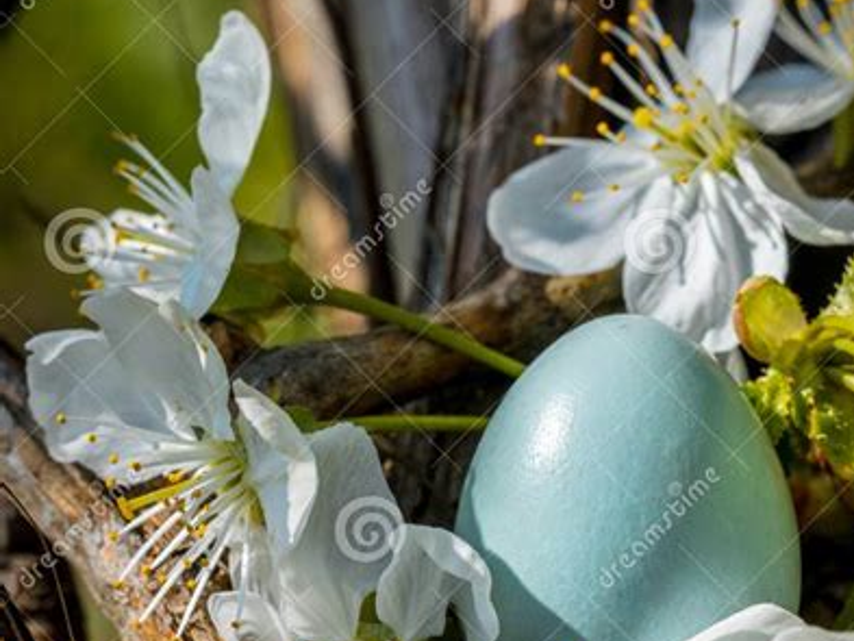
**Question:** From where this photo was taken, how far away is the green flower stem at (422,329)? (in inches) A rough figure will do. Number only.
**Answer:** 8

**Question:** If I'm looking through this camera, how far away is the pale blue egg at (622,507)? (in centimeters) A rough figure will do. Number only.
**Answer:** 18

